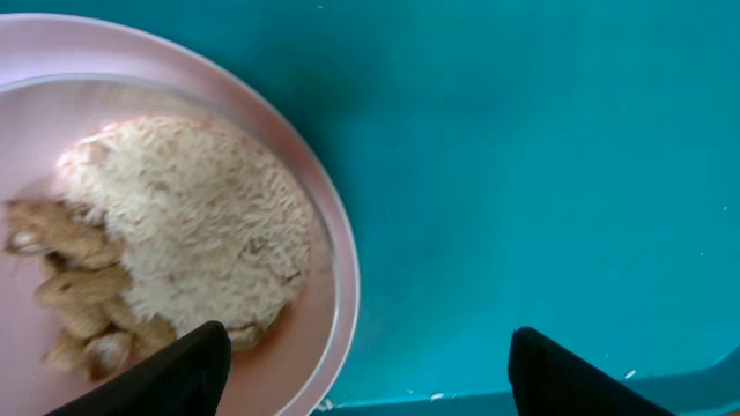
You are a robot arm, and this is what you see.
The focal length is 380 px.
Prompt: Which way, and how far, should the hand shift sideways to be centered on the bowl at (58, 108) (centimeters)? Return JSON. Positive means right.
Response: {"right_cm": -10.4}

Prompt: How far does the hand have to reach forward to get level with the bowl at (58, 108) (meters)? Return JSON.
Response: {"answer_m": 0.056}

